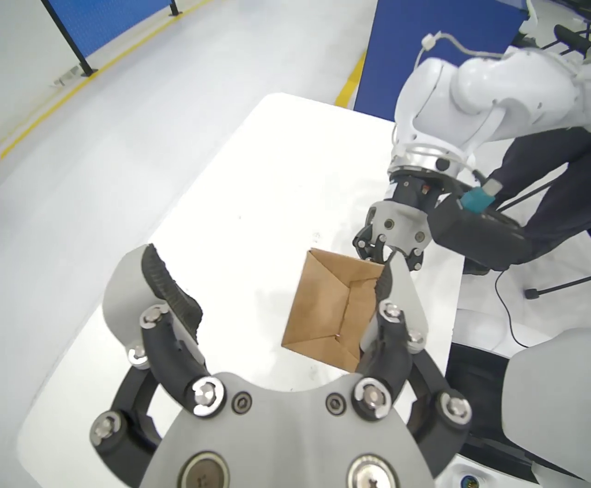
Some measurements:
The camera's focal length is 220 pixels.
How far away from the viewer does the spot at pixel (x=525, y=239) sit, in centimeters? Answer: 15 centimeters, roughly.
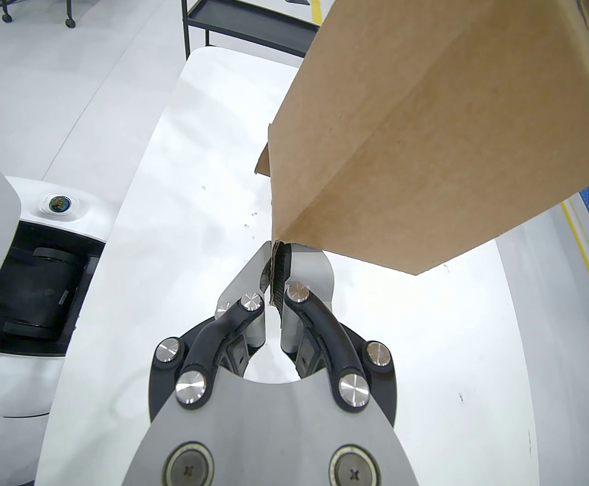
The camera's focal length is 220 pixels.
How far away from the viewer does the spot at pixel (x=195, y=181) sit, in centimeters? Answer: 30 centimeters, roughly.
